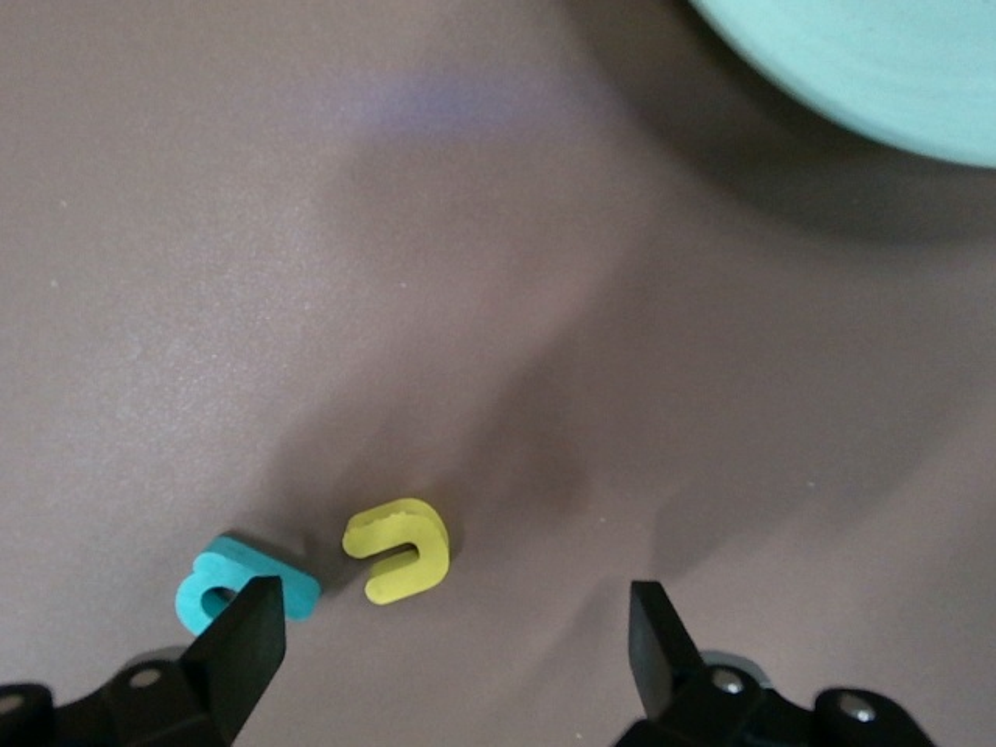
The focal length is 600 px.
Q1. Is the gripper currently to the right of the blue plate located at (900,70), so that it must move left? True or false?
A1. false

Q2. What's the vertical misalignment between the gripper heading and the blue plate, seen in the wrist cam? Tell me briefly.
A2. 13.0 centimeters up in the tool frame.

